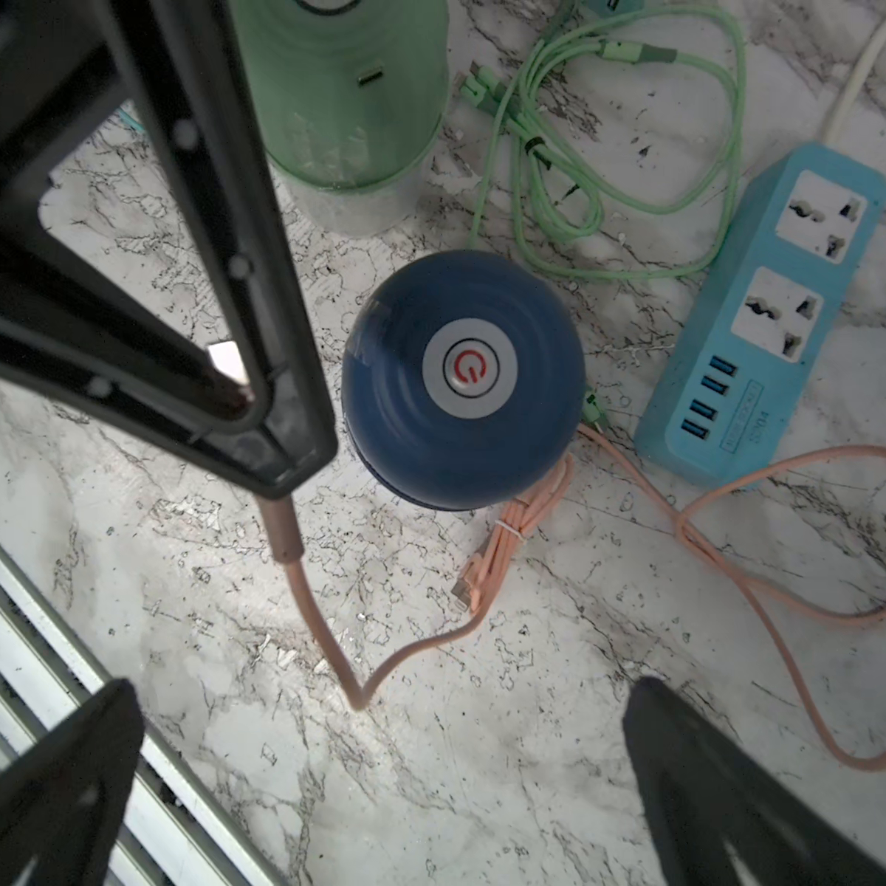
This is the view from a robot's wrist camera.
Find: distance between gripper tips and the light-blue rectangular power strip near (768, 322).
Approx. 25.2 centimetres

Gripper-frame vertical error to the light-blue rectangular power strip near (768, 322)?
Up by 2.5 centimetres

